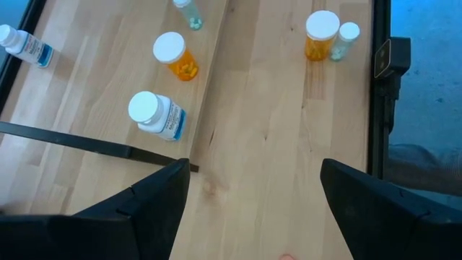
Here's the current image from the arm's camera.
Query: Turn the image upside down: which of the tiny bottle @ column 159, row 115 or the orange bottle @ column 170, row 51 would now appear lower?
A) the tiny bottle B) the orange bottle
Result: B) the orange bottle
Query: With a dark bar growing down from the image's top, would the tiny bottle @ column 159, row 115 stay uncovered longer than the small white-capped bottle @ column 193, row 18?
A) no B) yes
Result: B) yes
